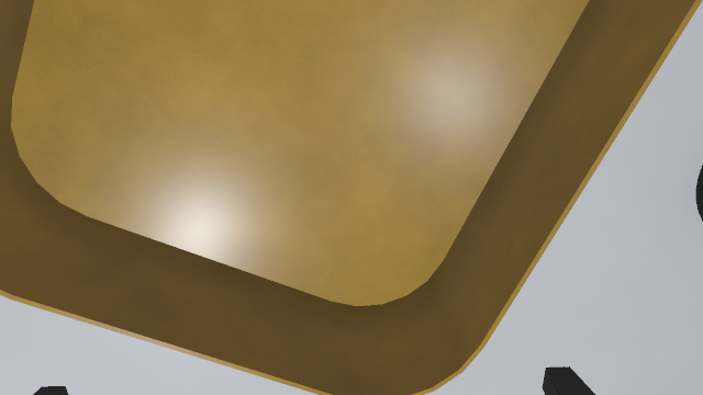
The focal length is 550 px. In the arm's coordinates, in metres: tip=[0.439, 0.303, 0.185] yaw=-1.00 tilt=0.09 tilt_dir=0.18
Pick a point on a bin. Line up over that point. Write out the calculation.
Bin: pixel (307, 169)
Going straight down, the gripper lands at: (314, 139)
Offset right in the image ≈ -0.005 m
Offset up in the image ≈ -0.017 m
Image right, in the arm's axes = (cos(yaw), sin(yaw)) = (cos(-1.00), sin(-1.00)) = (0.540, -0.841)
Image up, in the arm's axes = (-sin(yaw), cos(yaw)) = (0.841, 0.540)
Move = offset right × image right + offset up × image up = -0.005 × (0.540, -0.841) + (-0.017) × (0.841, 0.540) = (-0.017, -0.005) m
Goal = tip + move = (0.439, 0.303) + (-0.017, -0.005) = (0.422, 0.298) m
Distance to move = √((-0.017)² + (-0.005)²) = 0.018 m
Already lined up (within 0.02 m)? 0.018 < 0.02, so yes
